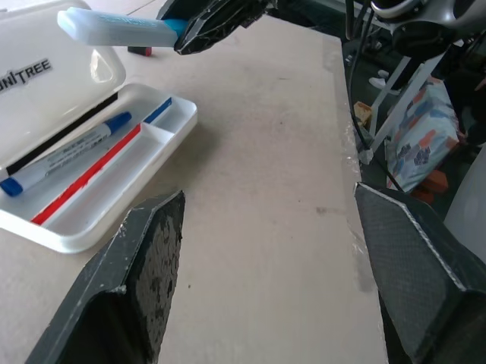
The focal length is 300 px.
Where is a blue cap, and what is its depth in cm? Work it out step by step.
Location: (9, 185)
Edges: (4, 180), (18, 194)
Size in pixels = √((18 − 4)² + (194 − 180)²) = 20 px
Real size ≈ 1.3 cm
Distance from the camera = focal length × real size ÷ size in pixels = 300 × 1.3 ÷ 20 = 19.5 cm
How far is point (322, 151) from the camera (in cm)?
33.5
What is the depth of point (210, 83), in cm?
38.9
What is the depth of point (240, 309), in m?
0.19
